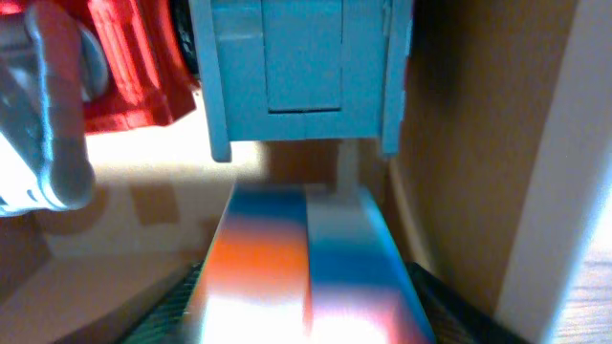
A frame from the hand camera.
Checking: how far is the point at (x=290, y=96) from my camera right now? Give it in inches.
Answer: 2.9
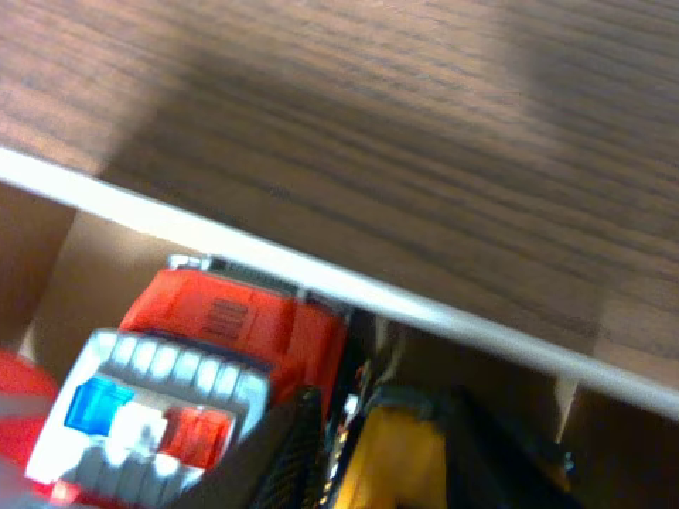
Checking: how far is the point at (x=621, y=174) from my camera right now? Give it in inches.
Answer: 5.9
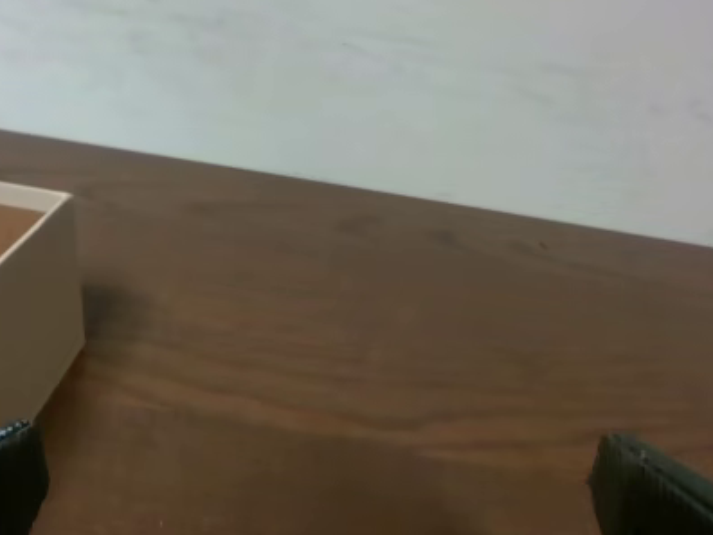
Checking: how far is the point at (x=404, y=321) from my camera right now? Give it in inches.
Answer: 16.9
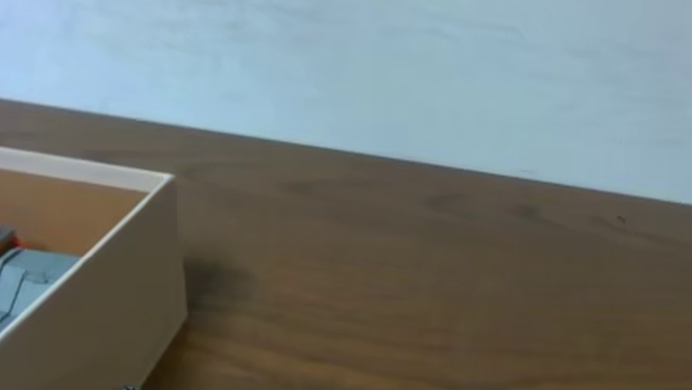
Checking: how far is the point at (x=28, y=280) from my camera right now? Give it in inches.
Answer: 10.6
